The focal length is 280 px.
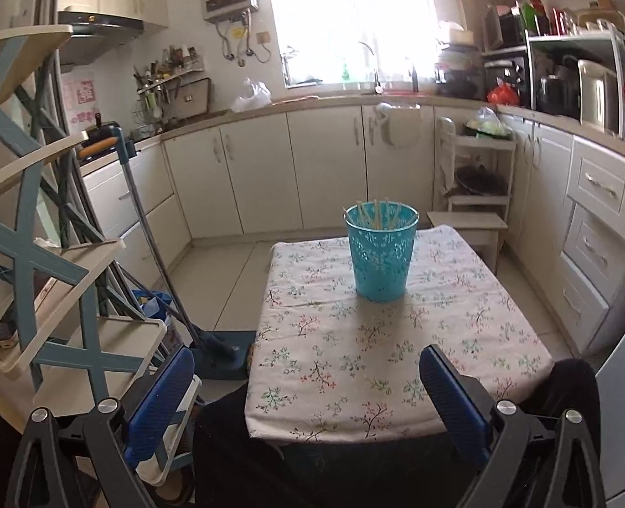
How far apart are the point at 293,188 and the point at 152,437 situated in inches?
58.48

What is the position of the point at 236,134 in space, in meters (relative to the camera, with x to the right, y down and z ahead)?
(-0.395, -0.632, 1.348)

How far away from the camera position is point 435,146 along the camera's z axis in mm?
1272

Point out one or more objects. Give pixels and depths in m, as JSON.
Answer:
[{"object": "teal basket", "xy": [380, 256], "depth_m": 0.461}, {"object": "counter", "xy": [398, 373], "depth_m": 0.377}, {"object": "flowered cloth", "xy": [343, 336], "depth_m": 0.459}]

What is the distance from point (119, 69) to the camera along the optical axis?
1.377m

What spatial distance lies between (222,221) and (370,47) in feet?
4.981

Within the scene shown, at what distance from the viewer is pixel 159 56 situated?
1.452 metres

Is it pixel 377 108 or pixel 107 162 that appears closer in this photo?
pixel 107 162

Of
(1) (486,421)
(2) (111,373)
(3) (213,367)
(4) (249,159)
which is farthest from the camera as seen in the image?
(4) (249,159)

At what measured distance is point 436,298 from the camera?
1.665 ft

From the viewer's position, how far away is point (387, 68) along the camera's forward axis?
1542mm

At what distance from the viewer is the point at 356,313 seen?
0.505 meters

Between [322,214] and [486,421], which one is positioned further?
[322,214]

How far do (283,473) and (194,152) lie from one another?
1.551 meters

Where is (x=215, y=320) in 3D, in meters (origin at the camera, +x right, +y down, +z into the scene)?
(-0.426, 0.292, 1.162)

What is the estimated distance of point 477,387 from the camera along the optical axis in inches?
2.93

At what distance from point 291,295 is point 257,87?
1.366 metres

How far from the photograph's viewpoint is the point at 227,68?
1582 millimetres
